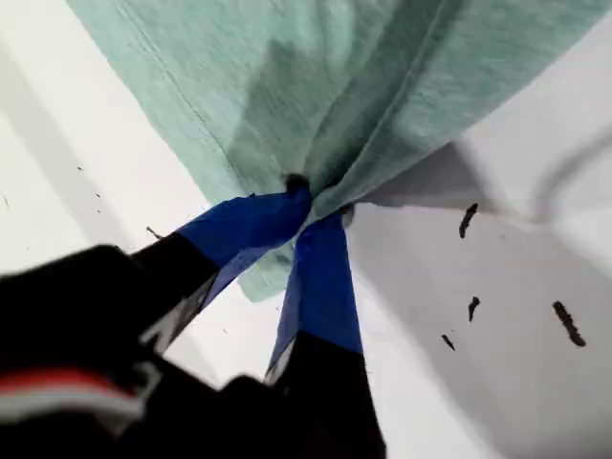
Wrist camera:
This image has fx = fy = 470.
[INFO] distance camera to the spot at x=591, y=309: 5.3 inches
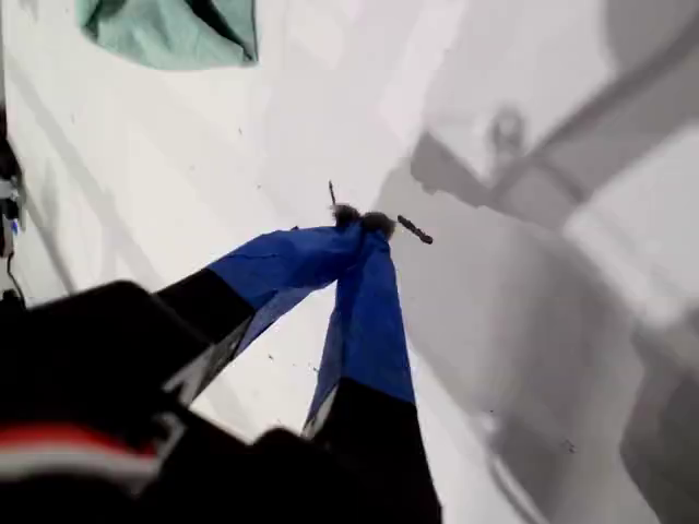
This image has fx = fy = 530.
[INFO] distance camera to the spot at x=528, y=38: 5.6 inches
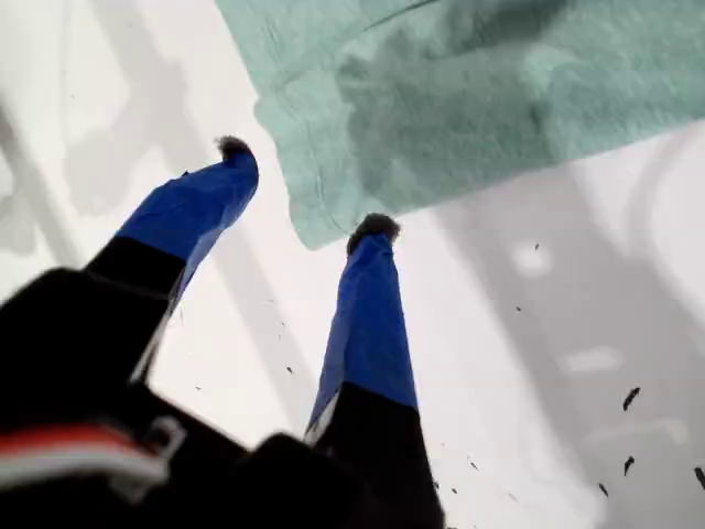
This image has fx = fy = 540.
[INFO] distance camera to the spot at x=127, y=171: 11.7 inches
